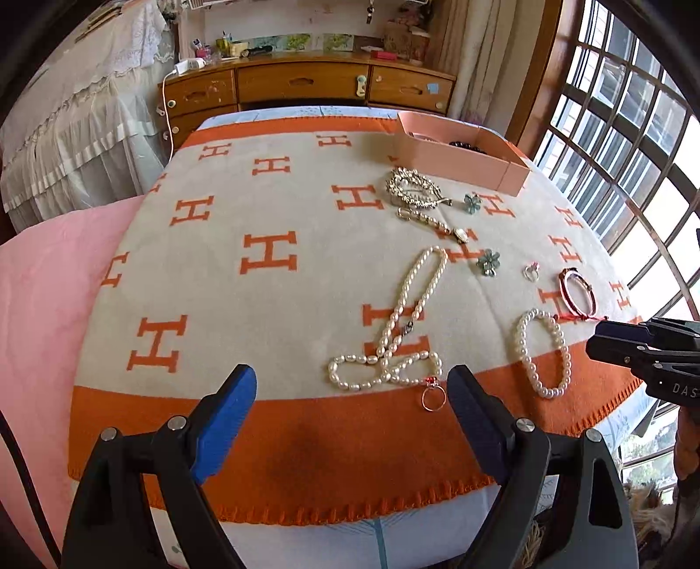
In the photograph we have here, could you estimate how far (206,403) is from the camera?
3.15 inches

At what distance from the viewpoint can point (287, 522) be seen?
0.105 meters

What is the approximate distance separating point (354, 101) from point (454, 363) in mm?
1030

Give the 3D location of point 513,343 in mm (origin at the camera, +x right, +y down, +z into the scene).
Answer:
(128, 37, 178)

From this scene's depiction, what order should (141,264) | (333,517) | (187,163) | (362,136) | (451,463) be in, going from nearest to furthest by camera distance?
(333,517), (451,463), (141,264), (187,163), (362,136)

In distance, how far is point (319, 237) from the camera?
22.2cm

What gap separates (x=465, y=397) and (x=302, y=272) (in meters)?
0.147

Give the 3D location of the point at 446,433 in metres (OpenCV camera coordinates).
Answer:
(0.060, 0.083, 0.140)

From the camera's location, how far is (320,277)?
0.653 ft

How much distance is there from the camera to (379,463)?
13.0cm

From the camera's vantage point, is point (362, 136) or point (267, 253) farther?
point (362, 136)

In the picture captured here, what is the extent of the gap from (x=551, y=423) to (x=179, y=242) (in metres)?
0.347

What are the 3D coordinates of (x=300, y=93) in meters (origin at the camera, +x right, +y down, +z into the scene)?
(-0.180, -0.756, 0.783)

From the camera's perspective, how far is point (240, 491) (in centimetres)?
11.2

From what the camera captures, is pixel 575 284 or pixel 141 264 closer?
pixel 141 264

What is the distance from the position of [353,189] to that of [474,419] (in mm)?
245

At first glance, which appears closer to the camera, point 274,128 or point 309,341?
point 309,341

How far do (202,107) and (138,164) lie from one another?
363 mm

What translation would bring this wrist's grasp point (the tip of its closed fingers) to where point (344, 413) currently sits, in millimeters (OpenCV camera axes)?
(-2, 33, 15)

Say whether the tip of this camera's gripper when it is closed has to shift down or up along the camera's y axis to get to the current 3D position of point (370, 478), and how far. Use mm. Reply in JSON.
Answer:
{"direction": "down", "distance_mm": 66}

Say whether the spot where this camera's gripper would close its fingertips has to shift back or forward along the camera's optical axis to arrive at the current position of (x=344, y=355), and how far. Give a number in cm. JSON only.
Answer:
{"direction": "forward", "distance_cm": 3.5}

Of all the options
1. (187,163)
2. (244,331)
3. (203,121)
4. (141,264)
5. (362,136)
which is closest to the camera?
(244,331)

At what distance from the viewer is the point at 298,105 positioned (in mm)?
838

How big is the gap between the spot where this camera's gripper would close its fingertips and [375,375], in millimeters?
37

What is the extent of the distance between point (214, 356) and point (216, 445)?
98 millimetres

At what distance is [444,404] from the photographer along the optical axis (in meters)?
0.151

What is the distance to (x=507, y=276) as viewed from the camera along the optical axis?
217mm
